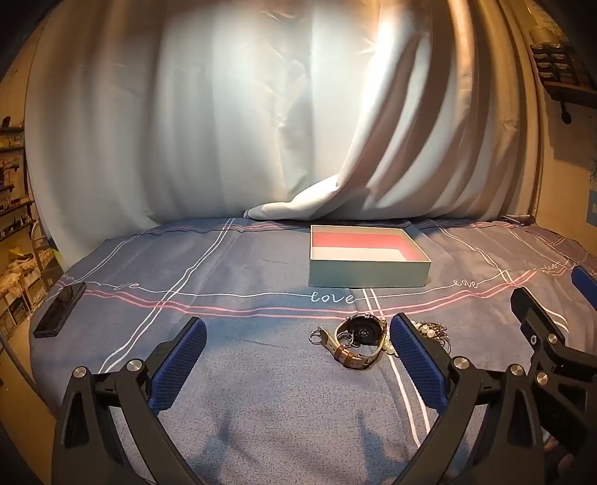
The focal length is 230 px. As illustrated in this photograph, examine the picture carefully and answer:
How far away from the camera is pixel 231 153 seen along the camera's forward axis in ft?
1.69

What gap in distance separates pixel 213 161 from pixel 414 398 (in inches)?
23.80

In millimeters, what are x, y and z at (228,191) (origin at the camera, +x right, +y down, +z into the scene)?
(-194, -165, 598)

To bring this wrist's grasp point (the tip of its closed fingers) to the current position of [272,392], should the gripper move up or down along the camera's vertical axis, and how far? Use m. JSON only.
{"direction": "down", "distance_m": 0.088}

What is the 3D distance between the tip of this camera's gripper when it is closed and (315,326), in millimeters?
144

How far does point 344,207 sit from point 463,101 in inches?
17.87

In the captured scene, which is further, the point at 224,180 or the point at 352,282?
the point at 224,180

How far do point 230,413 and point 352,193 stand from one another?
49.8cm

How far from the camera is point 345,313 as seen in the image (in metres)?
0.29

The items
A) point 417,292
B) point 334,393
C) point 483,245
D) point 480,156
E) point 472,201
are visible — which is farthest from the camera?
point 472,201

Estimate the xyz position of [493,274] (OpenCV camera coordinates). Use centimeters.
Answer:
(39.1, 4.5, 33.4)

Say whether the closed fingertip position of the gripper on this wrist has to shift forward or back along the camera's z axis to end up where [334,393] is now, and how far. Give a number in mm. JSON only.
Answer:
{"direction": "forward", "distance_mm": 41}

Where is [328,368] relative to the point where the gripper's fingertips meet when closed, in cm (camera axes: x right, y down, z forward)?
(2.9, 7.8, 7.0)

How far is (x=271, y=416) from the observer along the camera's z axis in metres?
0.15

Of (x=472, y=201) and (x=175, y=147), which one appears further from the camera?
(x=472, y=201)

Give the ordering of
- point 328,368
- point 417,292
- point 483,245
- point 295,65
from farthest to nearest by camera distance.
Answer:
1. point 483,245
2. point 295,65
3. point 417,292
4. point 328,368

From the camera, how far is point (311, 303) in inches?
12.01

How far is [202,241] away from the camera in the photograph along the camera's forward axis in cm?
52.4

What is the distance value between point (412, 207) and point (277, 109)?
1.444 feet

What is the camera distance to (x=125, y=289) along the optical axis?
12.57 inches

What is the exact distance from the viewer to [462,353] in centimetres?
19.1

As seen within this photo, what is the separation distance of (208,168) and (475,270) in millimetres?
666

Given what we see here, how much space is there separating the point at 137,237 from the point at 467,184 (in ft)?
3.37

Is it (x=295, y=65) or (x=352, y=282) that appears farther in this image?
(x=295, y=65)

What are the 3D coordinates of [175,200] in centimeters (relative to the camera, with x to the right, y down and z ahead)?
(-36.3, -15.2, 60.1)

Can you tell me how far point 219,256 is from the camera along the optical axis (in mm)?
451

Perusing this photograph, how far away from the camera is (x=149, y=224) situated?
0.64 meters
